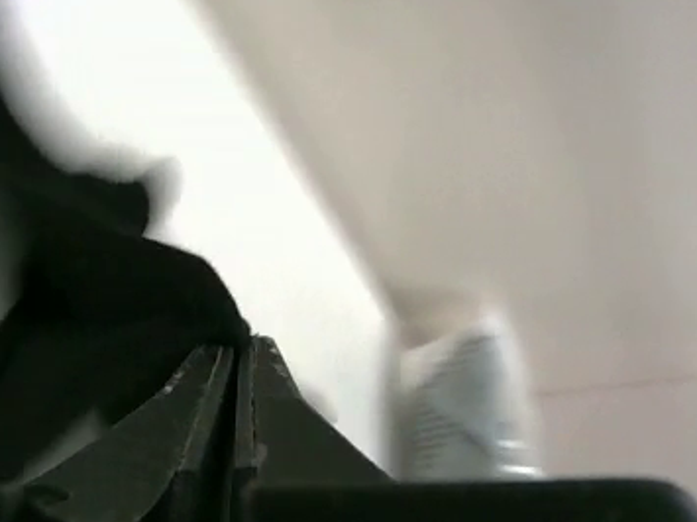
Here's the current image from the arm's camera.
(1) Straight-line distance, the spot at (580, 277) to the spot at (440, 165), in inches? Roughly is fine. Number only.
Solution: 9
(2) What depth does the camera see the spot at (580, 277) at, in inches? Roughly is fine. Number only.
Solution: 34
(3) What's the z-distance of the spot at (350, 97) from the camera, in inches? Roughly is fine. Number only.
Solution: 26
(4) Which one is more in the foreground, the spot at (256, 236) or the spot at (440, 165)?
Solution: spot at (256, 236)
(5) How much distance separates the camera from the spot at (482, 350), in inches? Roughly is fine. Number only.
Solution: 33
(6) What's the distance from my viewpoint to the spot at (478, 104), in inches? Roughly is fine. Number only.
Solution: 26
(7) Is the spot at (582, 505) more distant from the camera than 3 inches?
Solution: no
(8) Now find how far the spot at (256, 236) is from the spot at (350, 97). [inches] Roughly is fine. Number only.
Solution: 6
